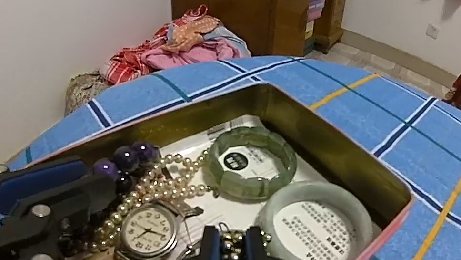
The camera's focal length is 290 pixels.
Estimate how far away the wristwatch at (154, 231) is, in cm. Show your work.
Actual size: about 3.3 cm
Opposite edges: (130, 212), (174, 247)
Size in the image = sqrt((174 - 130)^2 + (247 - 212)^2) = 56 px
Depth = focal length * actual size / size in the image = 290 * 3.3 / 56 = 17.1 cm
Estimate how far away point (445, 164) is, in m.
0.22
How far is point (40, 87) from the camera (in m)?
0.92
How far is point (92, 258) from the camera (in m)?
0.16
